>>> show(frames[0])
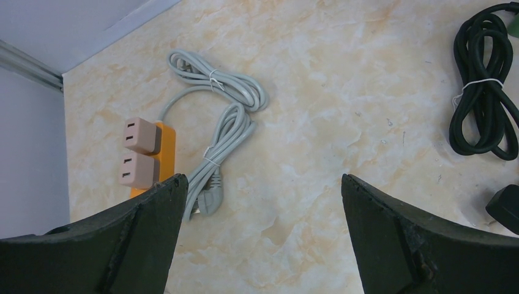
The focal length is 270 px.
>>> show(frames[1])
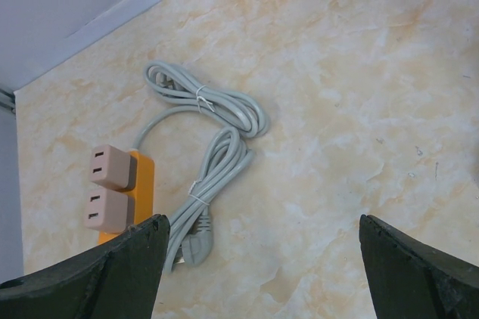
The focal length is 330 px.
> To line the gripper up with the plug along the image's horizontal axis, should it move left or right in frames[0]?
left
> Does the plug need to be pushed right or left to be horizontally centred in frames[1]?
right
